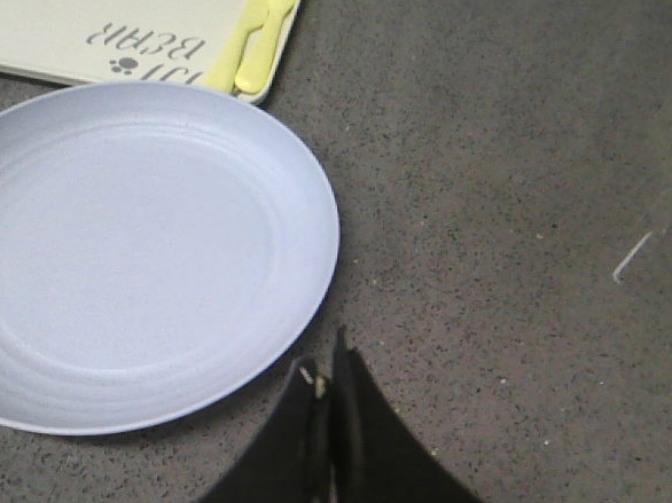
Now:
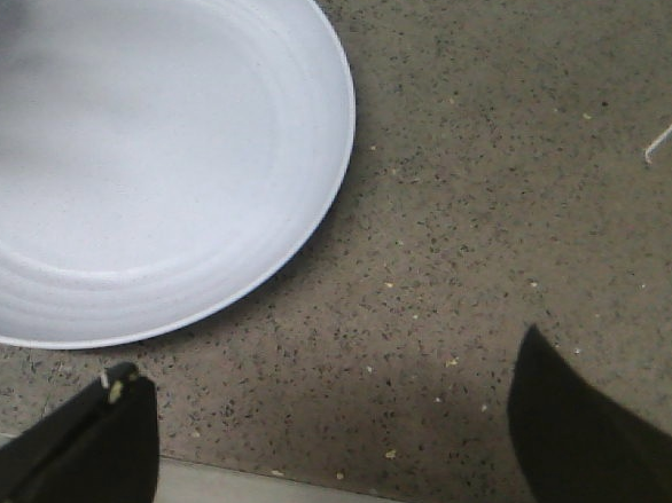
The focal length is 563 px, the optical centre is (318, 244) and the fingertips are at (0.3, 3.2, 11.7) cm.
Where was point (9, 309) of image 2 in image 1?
[27, 402]
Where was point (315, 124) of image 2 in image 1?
[305, 241]
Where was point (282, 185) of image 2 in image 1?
[276, 292]
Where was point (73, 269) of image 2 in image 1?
[87, 367]
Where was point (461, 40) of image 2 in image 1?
[428, 175]
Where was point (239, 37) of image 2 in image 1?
[241, 172]
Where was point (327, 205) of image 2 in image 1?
[316, 308]
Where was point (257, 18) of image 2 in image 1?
[257, 157]
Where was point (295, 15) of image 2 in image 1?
[289, 155]
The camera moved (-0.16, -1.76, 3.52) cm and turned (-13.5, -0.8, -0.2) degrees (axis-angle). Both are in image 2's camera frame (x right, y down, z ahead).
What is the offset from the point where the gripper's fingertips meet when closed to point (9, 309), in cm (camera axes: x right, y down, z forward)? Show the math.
Match in image 1: (27, 402)
Lens distortion: small
With the camera's turn undone = (27, 402) rotated by (13.5, 0.8, 0.2) degrees = (47, 264)
Parallax in y = 264 − 309 = -45 px
Pixels from centre = 264 − 244 = 20 px
Depth = (focal length × move down − pixels from centre × move ahead) / parallax = (563 × (-1.76) − 20 × 3.52) / (-45) = (-990.88 − 70.4) / (-45) = -1061.28 / (-45) = 23.6 cm
Right of the camera ≈ -12.8 cm
Down from the camera ≈ 2.7 cm
From the fingertips = (right, down, depth) − fingertips = (-12.8, 2.7, 23.6) − (0.3, 3.2, 11.7) = (-13.1, -0.5, 11.9) cm
Between the fingers? no
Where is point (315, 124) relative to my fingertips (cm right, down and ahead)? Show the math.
Match in image 1: (305, 241)
Lens distortion: small
With the camera's turn undone = (305, 241) rotated by (13.5, 0.8, 0.2) degrees = (313, 106)
Parallax in y = 106 − 124 = -18 px
Pixels from centre = 106 − 244 = -138 px
Depth = (focal length × move down − pixels from centre × move ahead) / parallax = (563 × (-1.76) − (-138) × 3.52) / (-18) = (-990.88 − (-485.76)) / (-18) = -505.12 / (-18) = 28.1 cm
Right of the camera = (x − centre x) × depth / focal length = (315 − 318) × 28.1 / 563 = -0.1 cm
Down from the camera = (y − centre y) × depth / focal length = (124 − 244) × 28.1 / 563 = -6.0 cm
From the fingertips = (right, down, depth) − fingertips = (-0.1, -6.0, 28.1) − (0.3, 3.2, 11.7) = (-0.4, -9.2, 16.4) cm
Between the fingers? no
